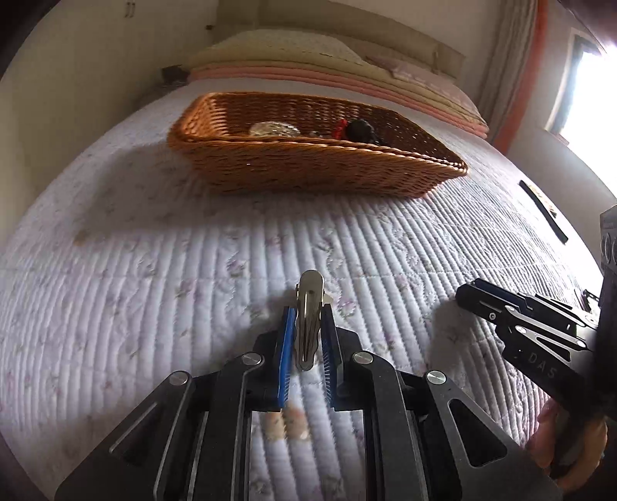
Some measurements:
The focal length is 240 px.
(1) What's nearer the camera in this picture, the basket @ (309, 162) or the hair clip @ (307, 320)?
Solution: hair clip
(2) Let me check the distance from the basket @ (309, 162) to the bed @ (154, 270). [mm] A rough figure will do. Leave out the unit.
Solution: 132
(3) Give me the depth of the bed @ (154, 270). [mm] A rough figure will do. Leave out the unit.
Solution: 132
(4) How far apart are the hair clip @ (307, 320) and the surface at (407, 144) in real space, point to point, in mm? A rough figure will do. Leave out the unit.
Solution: 275
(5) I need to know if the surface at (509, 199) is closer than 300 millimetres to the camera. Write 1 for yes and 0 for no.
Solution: 0
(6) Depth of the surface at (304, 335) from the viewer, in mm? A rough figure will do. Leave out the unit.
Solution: 116
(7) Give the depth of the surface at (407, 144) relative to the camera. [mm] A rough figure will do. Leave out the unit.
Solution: 276
